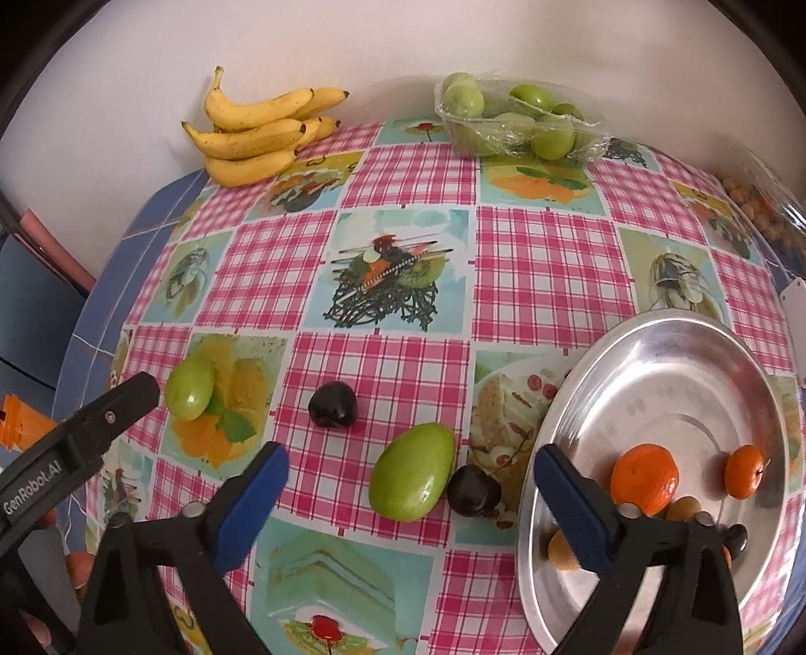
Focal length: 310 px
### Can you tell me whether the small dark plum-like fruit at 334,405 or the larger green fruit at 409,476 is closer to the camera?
The larger green fruit.

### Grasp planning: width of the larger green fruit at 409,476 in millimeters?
34mm.

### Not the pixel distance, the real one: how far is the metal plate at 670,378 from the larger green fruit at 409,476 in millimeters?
178mm.

